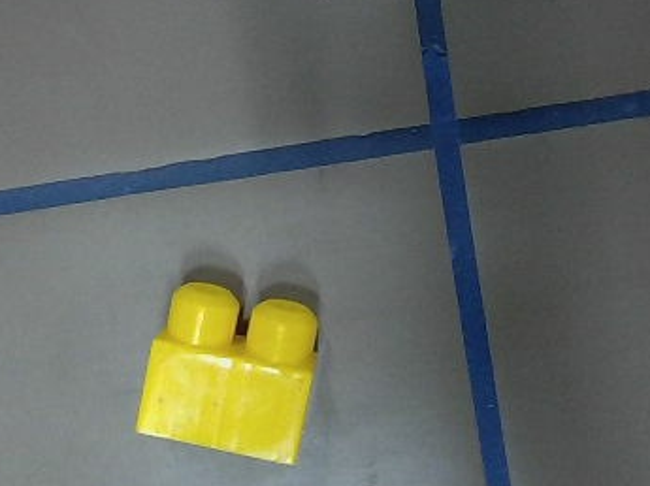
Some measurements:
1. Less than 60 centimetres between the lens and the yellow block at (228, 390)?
yes
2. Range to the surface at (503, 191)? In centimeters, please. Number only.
34.1
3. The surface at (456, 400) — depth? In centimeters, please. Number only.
35.5
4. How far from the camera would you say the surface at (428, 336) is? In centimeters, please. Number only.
35.2
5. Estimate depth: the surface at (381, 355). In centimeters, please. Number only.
35.4
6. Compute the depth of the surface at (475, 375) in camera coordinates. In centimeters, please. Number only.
35.3
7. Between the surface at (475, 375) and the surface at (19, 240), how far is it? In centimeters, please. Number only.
19.1
